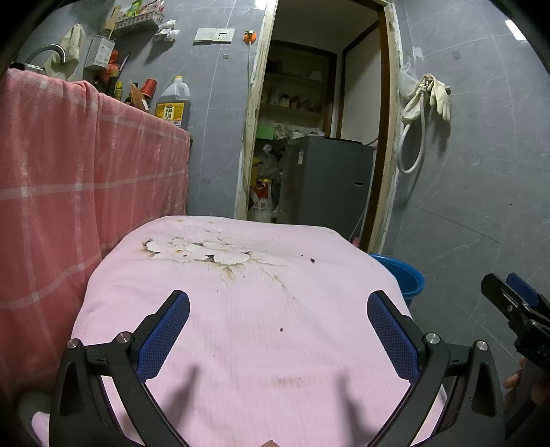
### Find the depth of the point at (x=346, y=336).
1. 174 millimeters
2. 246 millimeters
1

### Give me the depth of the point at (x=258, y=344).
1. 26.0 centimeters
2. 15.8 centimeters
2

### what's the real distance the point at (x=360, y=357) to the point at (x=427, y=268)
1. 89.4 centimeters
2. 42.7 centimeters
1

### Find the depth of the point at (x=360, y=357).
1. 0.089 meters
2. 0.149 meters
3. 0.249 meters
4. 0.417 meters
2

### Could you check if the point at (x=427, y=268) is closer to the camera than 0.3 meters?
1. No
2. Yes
1

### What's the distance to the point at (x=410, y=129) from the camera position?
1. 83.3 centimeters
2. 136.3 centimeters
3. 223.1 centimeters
1

